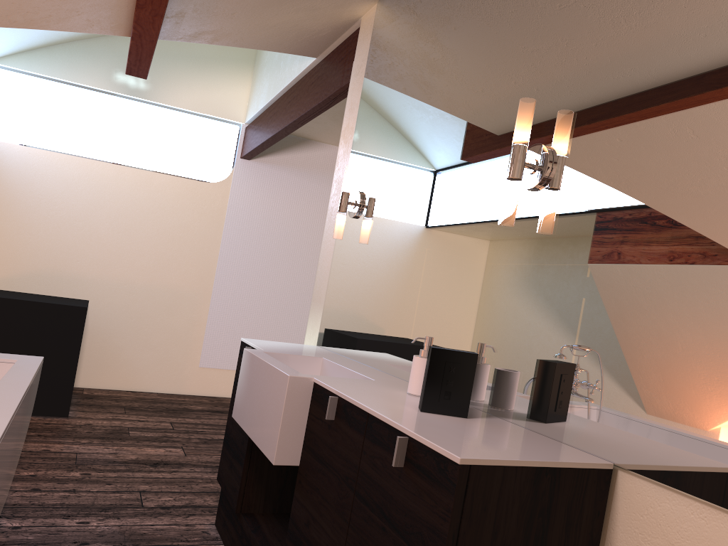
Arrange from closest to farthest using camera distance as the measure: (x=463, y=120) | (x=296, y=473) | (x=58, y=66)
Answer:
1. (x=463, y=120)
2. (x=296, y=473)
3. (x=58, y=66)

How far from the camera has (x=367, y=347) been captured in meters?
2.45

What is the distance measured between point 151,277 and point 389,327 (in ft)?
12.4

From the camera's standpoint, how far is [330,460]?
1683 millimetres

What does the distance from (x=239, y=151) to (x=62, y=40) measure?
1.65 metres

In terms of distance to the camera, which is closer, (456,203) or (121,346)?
(456,203)

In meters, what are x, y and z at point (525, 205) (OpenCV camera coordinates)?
(0.43, -0.25, 1.68)

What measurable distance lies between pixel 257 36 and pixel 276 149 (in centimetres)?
272

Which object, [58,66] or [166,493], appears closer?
[166,493]

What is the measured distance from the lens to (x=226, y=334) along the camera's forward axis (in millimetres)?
5807

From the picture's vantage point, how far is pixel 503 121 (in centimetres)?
185

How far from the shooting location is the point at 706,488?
109 cm

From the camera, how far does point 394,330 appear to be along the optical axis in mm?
2256

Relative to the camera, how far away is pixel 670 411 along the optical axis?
1172 mm

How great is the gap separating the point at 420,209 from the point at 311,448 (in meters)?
0.92

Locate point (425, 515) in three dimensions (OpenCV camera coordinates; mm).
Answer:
(119, 420, 1217)

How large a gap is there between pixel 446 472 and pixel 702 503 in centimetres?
45

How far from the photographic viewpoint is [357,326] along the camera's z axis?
257cm

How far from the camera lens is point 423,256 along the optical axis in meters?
2.15

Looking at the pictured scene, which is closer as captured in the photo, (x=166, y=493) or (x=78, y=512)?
(x=78, y=512)

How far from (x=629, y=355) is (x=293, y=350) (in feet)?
5.18

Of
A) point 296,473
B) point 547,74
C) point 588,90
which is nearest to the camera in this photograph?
point 588,90

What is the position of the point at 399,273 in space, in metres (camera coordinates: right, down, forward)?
(0.13, -0.09, 2.30)
